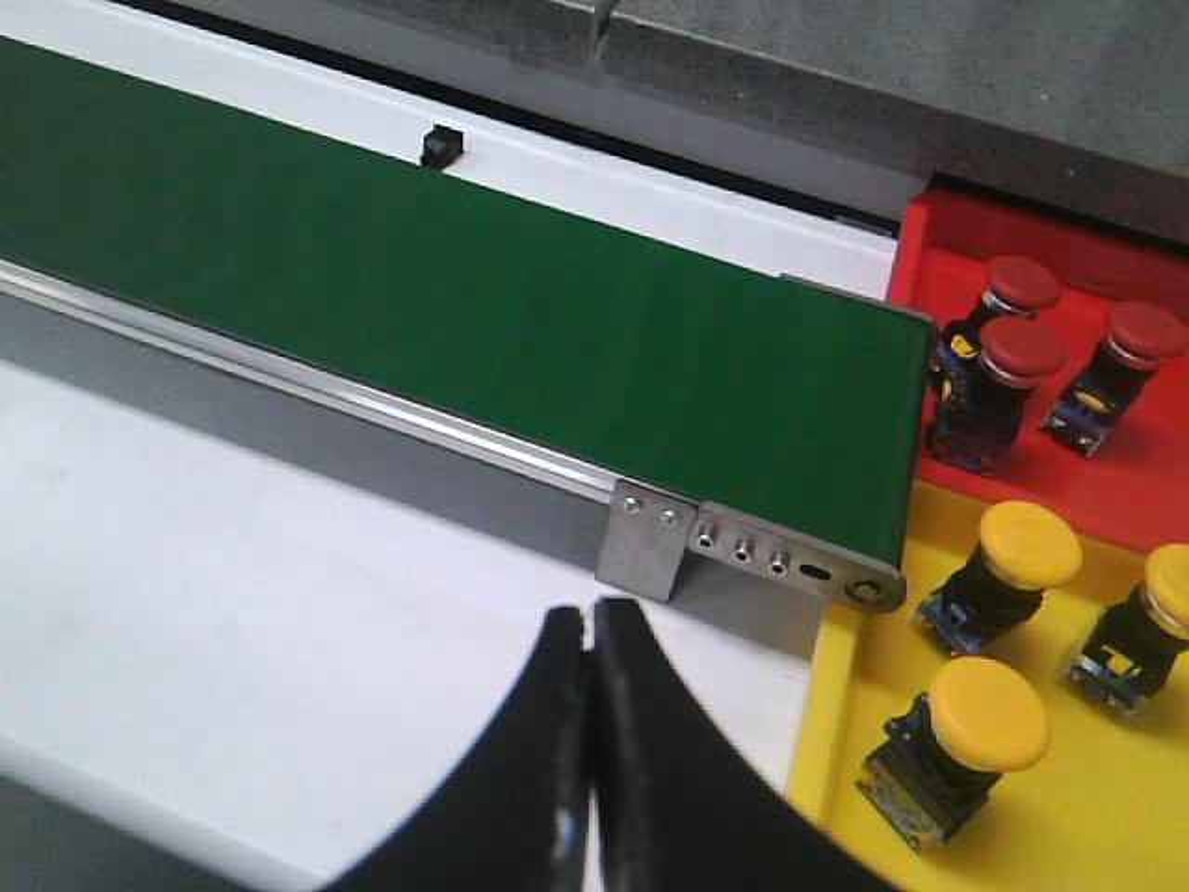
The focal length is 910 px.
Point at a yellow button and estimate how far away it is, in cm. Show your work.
Location: (989, 716)
Edge pixels: (980, 658), (997, 772)
Apparent span = sqrt((997 - 980)^2 + (772 - 658)^2) = 115 px
Actual span ≈ 3.5 cm
Distance = focal length * actual span / apparent span = 910 * 3.5 / 115 = 27.7 cm
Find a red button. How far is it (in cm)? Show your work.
Location: (1022, 283)
Edge pixels: (989, 267), (1055, 300)
Apparent span = sqrt((1055 - 989)^2 + (300 - 267)^2) = 74 px
Actual span ≈ 3.4 cm
Distance = focal length * actual span / apparent span = 910 * 3.4 / 74 = 41.8 cm
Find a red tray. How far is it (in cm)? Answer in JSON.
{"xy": [1124, 497], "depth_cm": 46.3}
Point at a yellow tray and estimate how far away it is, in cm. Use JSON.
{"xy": [1097, 818], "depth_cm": 34.9}
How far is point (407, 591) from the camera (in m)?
0.386
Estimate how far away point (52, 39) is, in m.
0.655
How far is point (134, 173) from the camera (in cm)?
44.5
